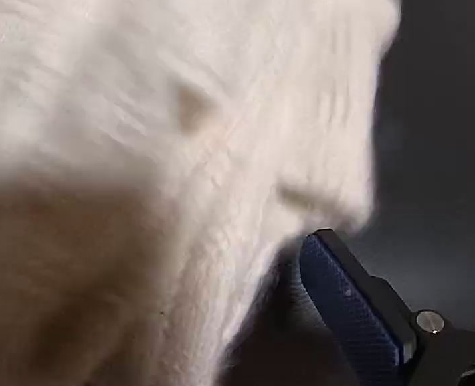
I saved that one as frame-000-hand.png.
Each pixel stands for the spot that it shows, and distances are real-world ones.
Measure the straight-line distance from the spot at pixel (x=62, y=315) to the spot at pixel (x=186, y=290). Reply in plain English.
It comes to 1.2 in.
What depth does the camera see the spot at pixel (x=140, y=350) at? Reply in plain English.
About 3.7 in.
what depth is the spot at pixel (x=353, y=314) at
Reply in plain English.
It's about 3.6 in away.
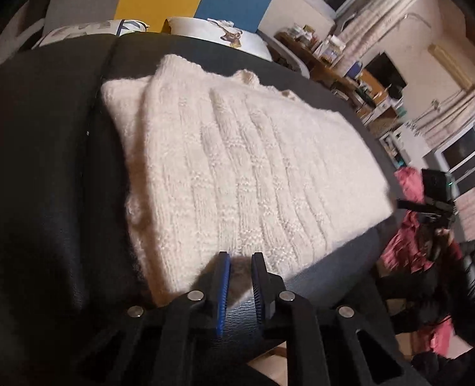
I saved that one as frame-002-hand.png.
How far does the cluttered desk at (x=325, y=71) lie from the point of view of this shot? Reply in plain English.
Looks like 38.3 in.
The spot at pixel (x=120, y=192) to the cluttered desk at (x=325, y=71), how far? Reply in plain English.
51.6 in or so.
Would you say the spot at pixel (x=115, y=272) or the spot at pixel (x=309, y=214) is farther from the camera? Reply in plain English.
The spot at pixel (x=309, y=214) lies farther out.
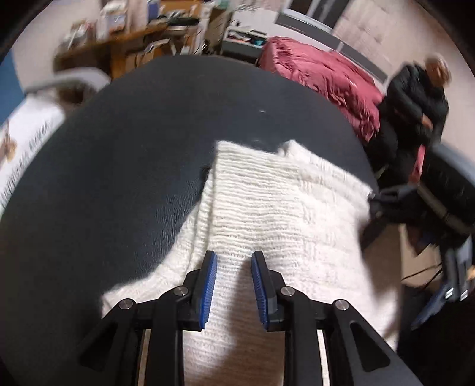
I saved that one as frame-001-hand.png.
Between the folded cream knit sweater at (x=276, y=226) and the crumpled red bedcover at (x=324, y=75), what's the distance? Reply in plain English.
My estimate is 32.5 in.
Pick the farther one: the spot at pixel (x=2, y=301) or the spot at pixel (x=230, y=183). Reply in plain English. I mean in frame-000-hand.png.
The spot at pixel (x=230, y=183) is further away.
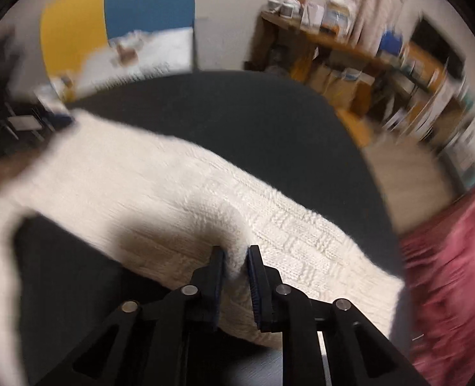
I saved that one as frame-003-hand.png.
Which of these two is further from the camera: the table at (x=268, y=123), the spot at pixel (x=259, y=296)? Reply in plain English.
The table at (x=268, y=123) is deeper.
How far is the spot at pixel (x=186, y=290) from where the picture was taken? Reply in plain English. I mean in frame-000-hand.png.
Around 3.8 in.
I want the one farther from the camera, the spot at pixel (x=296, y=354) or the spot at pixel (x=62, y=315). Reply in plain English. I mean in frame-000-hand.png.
The spot at pixel (x=296, y=354) is the more distant one.
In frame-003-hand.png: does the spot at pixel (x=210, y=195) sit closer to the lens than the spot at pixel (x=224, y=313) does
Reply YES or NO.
NO.
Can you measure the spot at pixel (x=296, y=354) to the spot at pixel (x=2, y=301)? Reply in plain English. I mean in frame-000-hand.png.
Roughly 3.1 in in a straight line.
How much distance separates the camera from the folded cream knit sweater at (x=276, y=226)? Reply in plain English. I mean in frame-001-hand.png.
Close to 5.4 in.
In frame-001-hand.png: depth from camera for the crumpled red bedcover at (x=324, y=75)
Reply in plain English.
Somewhere near 22.6 in.
